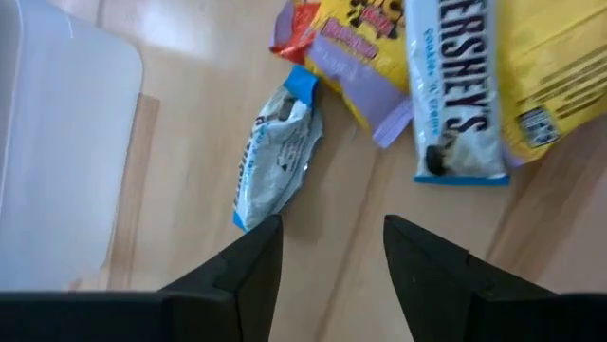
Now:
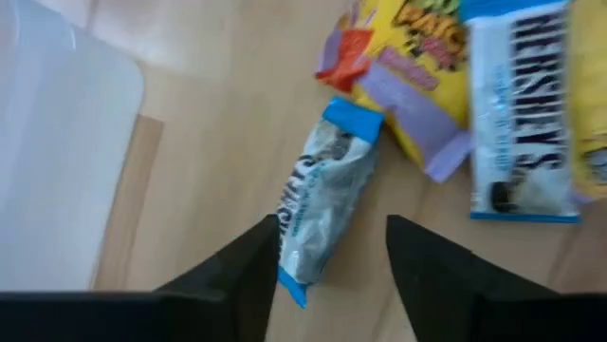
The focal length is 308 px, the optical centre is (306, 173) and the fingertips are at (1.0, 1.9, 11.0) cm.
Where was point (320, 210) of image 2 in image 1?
[267, 164]
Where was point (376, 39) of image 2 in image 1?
[320, 12]
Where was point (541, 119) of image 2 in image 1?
[466, 82]
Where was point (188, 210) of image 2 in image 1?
[181, 177]
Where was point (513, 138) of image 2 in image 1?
[443, 102]
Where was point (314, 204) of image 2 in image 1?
[260, 159]
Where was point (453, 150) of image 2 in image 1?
[398, 116]
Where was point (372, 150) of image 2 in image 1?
[312, 112]
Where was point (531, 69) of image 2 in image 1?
[456, 32]
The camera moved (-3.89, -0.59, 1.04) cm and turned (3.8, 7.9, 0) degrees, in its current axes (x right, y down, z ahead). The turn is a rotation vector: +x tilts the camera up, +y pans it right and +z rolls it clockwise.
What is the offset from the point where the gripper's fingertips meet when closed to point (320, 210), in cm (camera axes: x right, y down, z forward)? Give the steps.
Same point in image 1: (267, 164)
Lens distortion: small
Corrected for the turn = (267, 164) rotated by (-3.8, -7.9, 0) degrees = (223, 185)
Parallax in x = 223 - 320 = -97 px
Pixels from centre = 223 - 306 = -83 px
Depth = (focal length * move right - pixels from centre * move ahead) / parallax = (308 * (-3.89) - (-83) * 1.04) / (-97) = (-1198.12 - (-86.32)) / (-97) = -1111.8 / (-97) = 11.5 cm
Right of the camera = (x - centre x) * depth / focal length = (320 - 306) * 11.5 / 308 = 0.5 cm
Down from the camera = (y - centre y) * depth / focal length = (210 - 173) * 11.5 / 308 = 1.4 cm
Offset = (right, down, depth) - fingertips = (0.5, 1.4, 11.5) - (1.0, 1.9, 11.0) = (-0.5, -0.5, 0.5) cm
Is that point where the fingertips would close? maybe
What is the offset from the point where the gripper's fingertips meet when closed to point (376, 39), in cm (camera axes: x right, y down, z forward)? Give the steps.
Same point in image 1: (320, 12)
Lens distortion: small
Corrected for the turn = (320, 12) rotated by (-3.8, -7.9, 0) degrees = (278, 37)
Parallax in x = 278 - 376 = -98 px
Pixels from centre = 278 - 306 = -28 px
Depth = (focal length * move right - pixels from centre * move ahead) / parallax = (308 * (-3.89) - (-28) * 1.04) / (-98) = (-1198.12 - (-29.12)) / (-98) = -1169 / (-98) = 11.9 cm
Right of the camera = (x - centre x) * depth / focal length = (376 - 306) * 11.9 / 308 = 2.7 cm
Down from the camera = (y - centre y) * depth / focal length = (39 - 173) * 11.9 / 308 = -5.2 cm
Offset = (right, down, depth) - fingertips = (2.7, -5.2, 11.9) - (1.0, 1.9, 11.0) = (1.7, -7.1, 0.9) cm
Is that point where the fingertips would close? no
